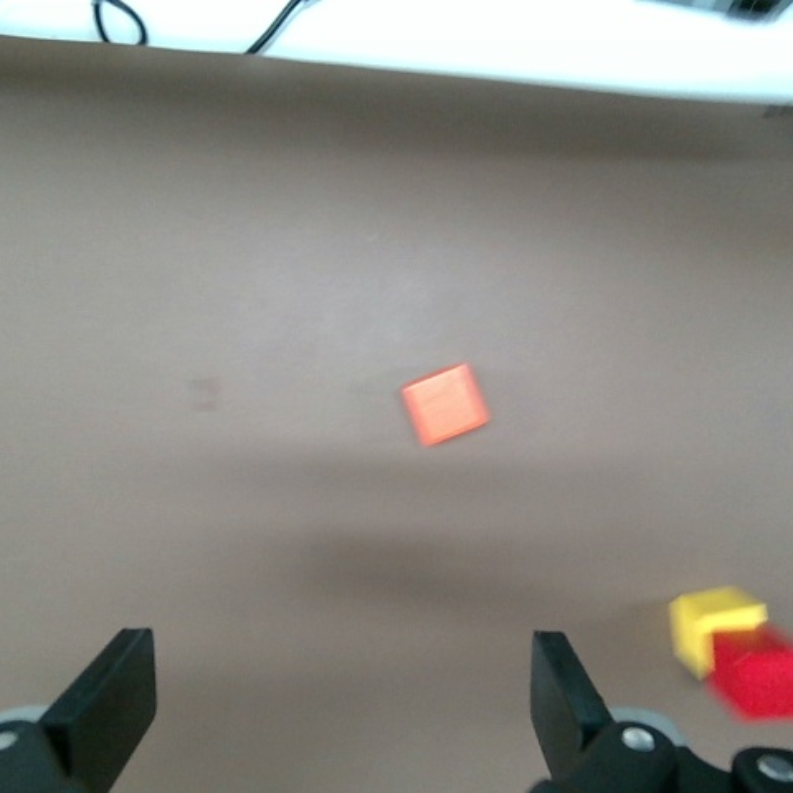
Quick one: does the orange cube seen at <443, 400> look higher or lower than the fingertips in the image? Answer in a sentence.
In the image, the orange cube seen at <443, 400> appears higher than the fingertips.
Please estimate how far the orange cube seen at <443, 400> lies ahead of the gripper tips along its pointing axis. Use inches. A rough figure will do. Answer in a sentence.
The orange cube seen at <443, 400> lies ahead of the gripper tips, along the gripper axis, by 14 inches.
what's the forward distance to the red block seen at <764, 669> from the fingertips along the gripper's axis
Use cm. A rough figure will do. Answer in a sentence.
The gripper's remaining advance to be level with the red block seen at <764, 669> is 29 centimetres.
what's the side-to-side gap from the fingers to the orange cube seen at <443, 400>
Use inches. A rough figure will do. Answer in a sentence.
The off-center distance of the orange cube seen at <443, 400> from the gripper centerline is 2 inches to the right.
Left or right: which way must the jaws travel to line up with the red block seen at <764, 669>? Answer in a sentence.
Compared with the jaws, the red block seen at <764, 669> is off to the right.
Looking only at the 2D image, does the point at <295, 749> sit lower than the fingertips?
Yes.
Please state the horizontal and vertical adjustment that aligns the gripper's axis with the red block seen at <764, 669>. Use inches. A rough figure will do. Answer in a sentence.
The sideways and vertical offset from the gripper's axis to the red block seen at <764, 669> is 11 inches to the right and 6 inches down.
